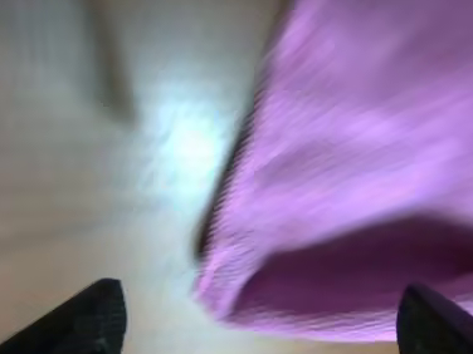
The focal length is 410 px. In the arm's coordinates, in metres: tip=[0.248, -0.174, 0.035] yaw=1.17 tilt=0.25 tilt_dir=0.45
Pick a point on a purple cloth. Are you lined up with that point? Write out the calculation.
Purple cloth: at (443, 118)
Going straight down, the gripper lands at: (227, 171)
Gap right in the image ≈ 0.070 m
Gap up in the image ≈ 0.016 m
Image right, in the arm's axes = (cos(yaw), sin(yaw)) = (cos(1.17), sin(1.17)) = (0.390, 0.921)
Image up, in the arm's axes = (-sin(yaw), cos(yaw)) = (-0.921, 0.390)
Move = gap right × image right + gap up × image up = 0.070 × (0.390, 0.921) + 0.016 × (-0.921, 0.390) = (0.013, 0.071) m
Goal = tip + move = (0.248, -0.174) + (0.013, 0.071) = (0.261, -0.103) m
Distance to move = √(0.013² + 0.071²) = 0.072 m
Lined up (within 0.02 m)? 0.072 ≥ 0.02, so no
